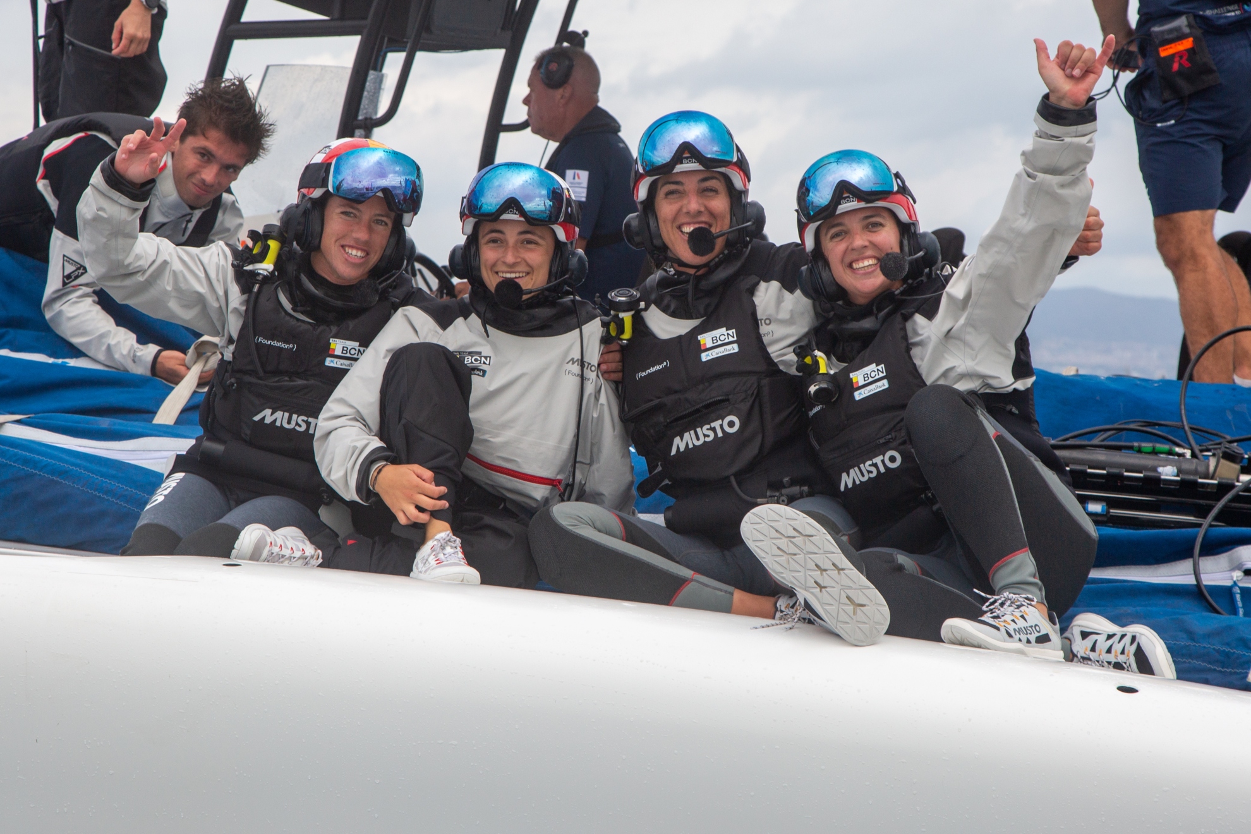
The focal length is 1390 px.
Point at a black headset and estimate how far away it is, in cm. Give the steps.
Position in the image: (651, 227)
Edge pixels: (622, 234), (763, 217)
Apparent size = √((763 − 622)² + (234 − 217)²) = 142 px
True size ≈ 30.5 cm
Depth = focal length × true size / apparent size = 1390 × 30.5 / 142 = 298.6 cm
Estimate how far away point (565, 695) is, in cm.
206.1
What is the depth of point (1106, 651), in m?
2.399
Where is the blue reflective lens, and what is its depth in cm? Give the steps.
Position in the image: (518, 189)
Edge pixels: (469, 189), (564, 195)
Apparent size = √((564 − 469)² + (195 − 189)²) = 95 px
True size ≈ 19.9 cm
Depth = focal length × true size / apparent size = 1390 × 19.9 / 95 = 291.2 cm
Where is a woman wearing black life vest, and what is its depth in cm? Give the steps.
Position in the image: (942, 373)
Edge pixels: (962, 643), (1037, 43)
Apparent size = √((1037 − 962)² + (643 − 43)²) = 605 px
True size ≈ 113.2 cm
Depth = focal length × true size / apparent size = 1390 × 113.2 / 605 = 260.1 cm
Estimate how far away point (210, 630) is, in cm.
216.0
